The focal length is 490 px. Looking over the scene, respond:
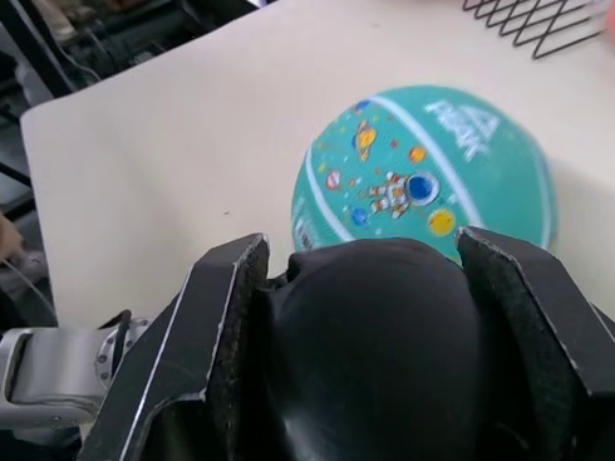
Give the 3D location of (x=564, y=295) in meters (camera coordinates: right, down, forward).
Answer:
(0.035, 0.009, 0.066)

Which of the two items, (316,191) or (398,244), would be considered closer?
(398,244)

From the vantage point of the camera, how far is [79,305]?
0.450 meters

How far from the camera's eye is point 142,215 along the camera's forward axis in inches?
20.11

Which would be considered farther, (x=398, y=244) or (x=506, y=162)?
(x=506, y=162)

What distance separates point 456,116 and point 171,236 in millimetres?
315

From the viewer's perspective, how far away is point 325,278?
78 millimetres

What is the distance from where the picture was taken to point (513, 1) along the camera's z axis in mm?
611

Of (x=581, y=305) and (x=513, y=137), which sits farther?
(x=513, y=137)

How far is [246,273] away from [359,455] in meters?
0.033

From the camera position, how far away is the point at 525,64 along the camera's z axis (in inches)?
20.69

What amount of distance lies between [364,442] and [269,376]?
16 mm

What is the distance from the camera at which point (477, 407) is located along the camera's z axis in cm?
6.5

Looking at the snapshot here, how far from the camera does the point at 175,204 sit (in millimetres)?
511

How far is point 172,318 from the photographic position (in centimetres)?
6.8

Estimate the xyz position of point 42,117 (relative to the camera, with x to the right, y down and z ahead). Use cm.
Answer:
(-38.3, -16.3, 69.9)

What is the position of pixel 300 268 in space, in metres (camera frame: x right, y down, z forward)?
(-0.001, 0.006, 0.082)

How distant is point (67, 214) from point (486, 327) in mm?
552

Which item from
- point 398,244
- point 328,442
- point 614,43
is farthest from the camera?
point 614,43

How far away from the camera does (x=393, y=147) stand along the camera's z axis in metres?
0.265

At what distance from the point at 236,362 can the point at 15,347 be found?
29.2 centimetres

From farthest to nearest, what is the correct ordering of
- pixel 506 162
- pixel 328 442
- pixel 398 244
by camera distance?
pixel 506 162, pixel 398 244, pixel 328 442
